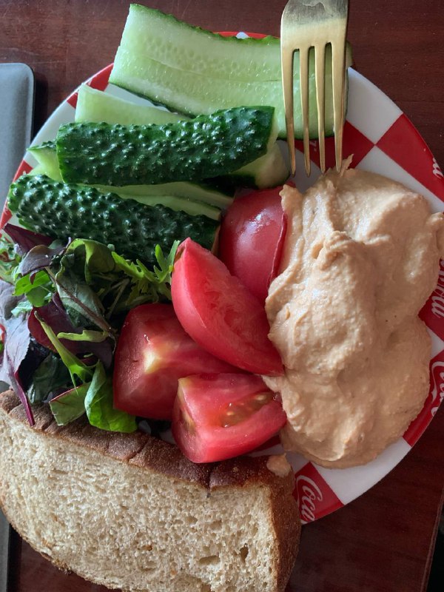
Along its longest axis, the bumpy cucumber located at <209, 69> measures 10.0 cm.
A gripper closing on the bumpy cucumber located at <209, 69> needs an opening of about 3.7 cm.
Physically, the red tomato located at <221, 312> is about 6.9 cm in length.
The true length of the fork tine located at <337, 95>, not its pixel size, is 5.7 cm.
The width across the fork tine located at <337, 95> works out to 0.4 cm.
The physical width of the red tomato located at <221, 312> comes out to 3.2 cm.
